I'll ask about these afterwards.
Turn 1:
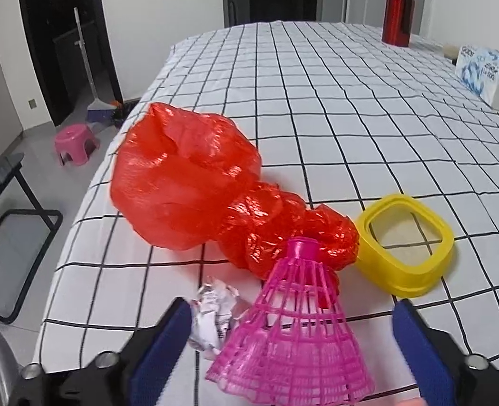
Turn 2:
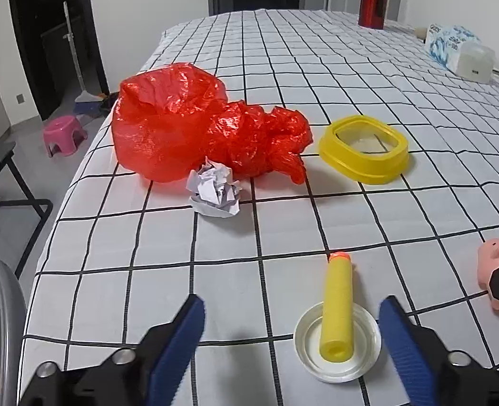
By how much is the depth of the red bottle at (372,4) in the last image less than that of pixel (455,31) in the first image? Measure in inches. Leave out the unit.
4.4
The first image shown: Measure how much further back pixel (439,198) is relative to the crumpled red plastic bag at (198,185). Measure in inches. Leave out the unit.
2.2
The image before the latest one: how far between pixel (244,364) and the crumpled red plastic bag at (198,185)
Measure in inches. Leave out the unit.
3.5
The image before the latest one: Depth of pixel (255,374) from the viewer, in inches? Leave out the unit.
3.6
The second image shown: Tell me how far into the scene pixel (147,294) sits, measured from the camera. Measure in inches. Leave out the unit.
6.0
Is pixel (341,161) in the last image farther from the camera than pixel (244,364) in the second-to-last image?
Yes.
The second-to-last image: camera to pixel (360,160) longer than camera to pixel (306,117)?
No.
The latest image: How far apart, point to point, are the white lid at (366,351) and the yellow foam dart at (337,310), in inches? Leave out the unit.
1.2
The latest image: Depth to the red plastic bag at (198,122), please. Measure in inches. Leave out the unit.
7.6
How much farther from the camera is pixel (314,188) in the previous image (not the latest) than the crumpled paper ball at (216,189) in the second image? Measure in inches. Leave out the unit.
2.0
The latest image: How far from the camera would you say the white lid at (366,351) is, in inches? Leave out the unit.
4.6
